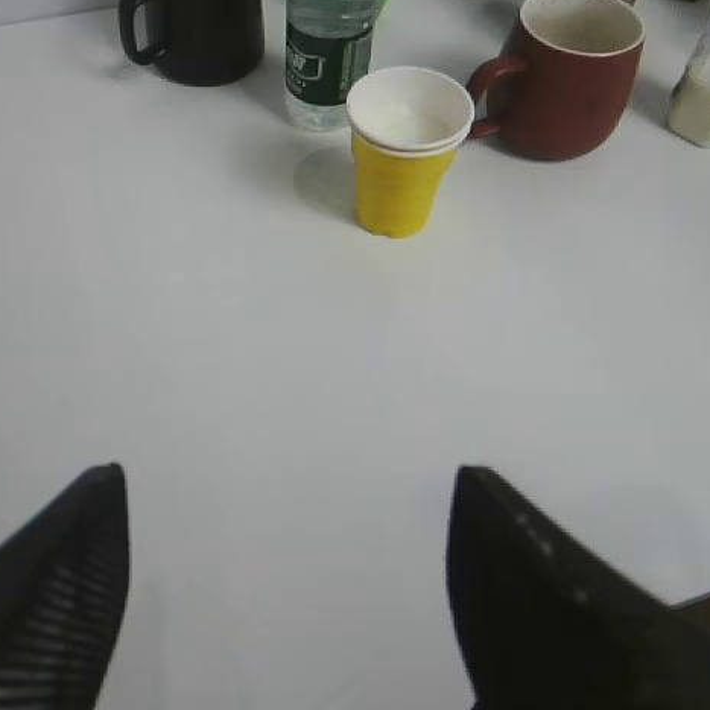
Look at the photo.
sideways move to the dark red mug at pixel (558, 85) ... Right 18cm.
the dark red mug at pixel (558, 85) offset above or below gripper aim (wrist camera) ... Up 4cm.
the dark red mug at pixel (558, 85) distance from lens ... 47cm.
